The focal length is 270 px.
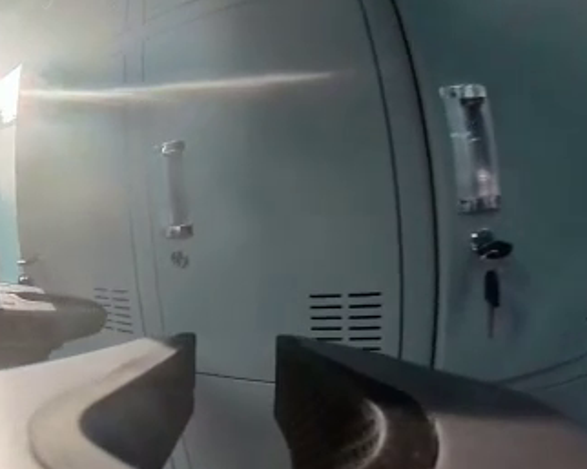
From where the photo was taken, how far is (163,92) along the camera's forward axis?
27.0 cm

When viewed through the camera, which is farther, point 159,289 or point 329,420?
point 159,289

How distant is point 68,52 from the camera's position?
0.288 m

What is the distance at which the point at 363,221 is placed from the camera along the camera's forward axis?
0.253 meters

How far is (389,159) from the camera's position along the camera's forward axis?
243 mm

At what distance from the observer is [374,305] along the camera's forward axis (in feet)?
0.855

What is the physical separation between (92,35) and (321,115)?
1.220ft

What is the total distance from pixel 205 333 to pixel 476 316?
275 millimetres

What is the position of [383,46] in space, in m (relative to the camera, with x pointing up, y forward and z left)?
(0.175, 0.229, -0.093)

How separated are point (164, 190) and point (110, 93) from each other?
0.165 m

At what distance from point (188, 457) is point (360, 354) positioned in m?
0.403

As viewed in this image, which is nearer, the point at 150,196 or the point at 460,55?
the point at 460,55

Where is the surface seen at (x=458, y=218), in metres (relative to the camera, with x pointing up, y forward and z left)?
(0.012, 0.231, -0.145)

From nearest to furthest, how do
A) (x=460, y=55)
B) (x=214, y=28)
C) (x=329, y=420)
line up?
1. (x=329, y=420)
2. (x=460, y=55)
3. (x=214, y=28)

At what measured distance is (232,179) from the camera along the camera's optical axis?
10.58 inches

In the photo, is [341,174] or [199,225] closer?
[341,174]

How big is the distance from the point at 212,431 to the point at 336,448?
32.7cm

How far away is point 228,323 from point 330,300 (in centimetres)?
11.2

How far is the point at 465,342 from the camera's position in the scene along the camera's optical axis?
0.243 m

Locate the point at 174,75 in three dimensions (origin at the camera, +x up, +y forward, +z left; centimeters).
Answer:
(18.4, 26.5, 13.3)

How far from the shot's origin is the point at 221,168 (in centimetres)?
26.9

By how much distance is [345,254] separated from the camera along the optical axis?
25.9 cm

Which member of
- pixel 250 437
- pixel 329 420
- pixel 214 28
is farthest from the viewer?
pixel 250 437
